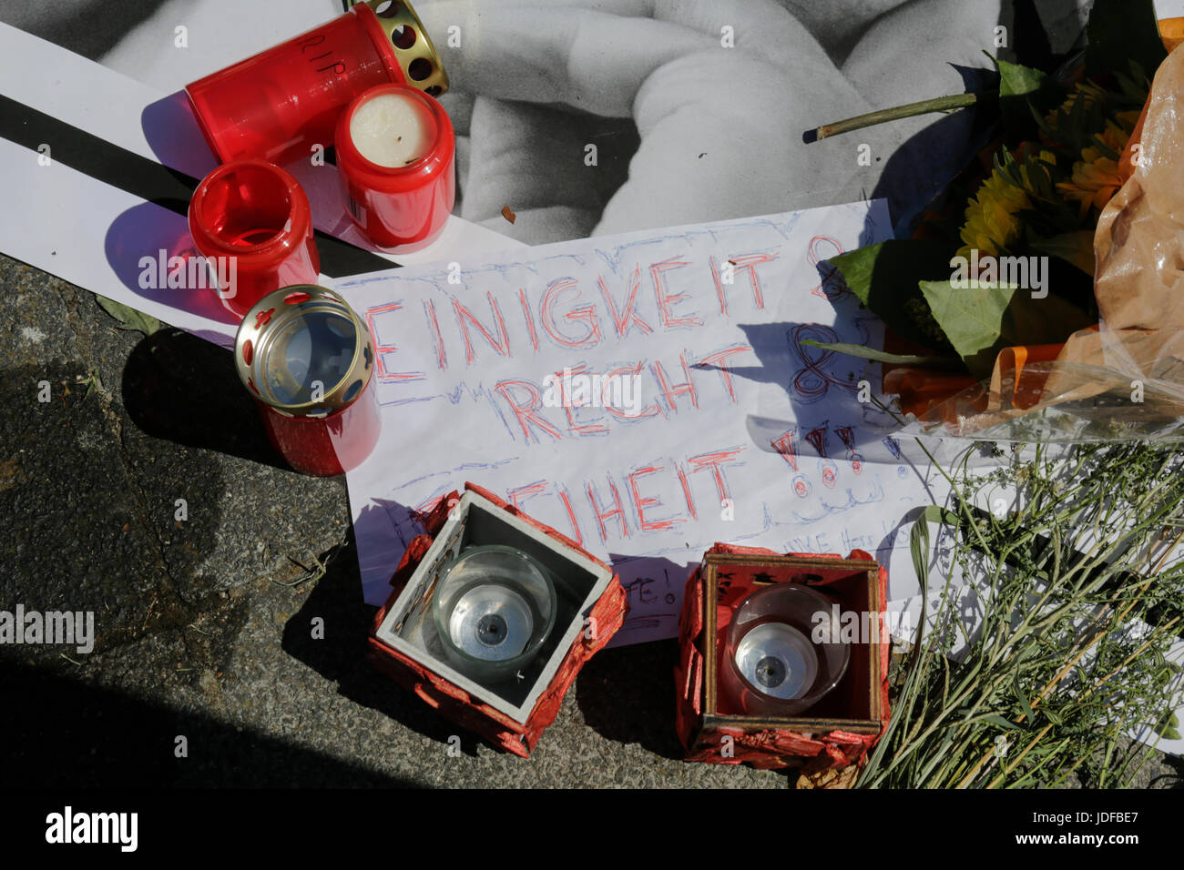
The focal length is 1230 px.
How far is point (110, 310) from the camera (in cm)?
66.5
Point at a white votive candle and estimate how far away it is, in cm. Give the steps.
Pixel: (392, 129)
Edges: (350, 128), (434, 130)
Apparent size = sqrt((434 - 350)^2 + (130 - 128)^2) = 84 px
Actual size: about 4.4 cm
Depth = focal length * actual size / apparent size = 1230 * 4.4 / 84 = 64.4 cm
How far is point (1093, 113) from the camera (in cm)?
58.8
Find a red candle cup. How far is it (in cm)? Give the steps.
Pixel: (311, 377)
Edges: (282, 289), (341, 471)
Apparent size = sqrt((341 - 282)^2 + (471 - 289)^2) = 191 px
Actual size: about 9.6 cm
Depth = focal length * actual size / apparent size = 1230 * 9.6 / 191 = 61.8 cm
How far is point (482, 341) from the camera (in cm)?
67.0
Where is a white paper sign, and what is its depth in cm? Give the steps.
Pixel: (639, 401)
Edges: (379, 397), (886, 420)
Apparent size = sqrt((886 - 379)^2 + (420 - 397)^2) = 508 px
Actual size: about 27.7 cm
Depth = focal length * actual size / apparent size = 1230 * 27.7 / 508 = 67.1 cm
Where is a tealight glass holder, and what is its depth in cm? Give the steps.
Pixel: (782, 652)
Edges: (752, 713), (813, 590)
Apparent size = sqrt((813 - 752)^2 + (713 - 590)^2) = 137 px
Actual size: about 7.0 cm
Depth = focal length * actual size / apparent size = 1230 * 7.0 / 137 = 62.8 cm
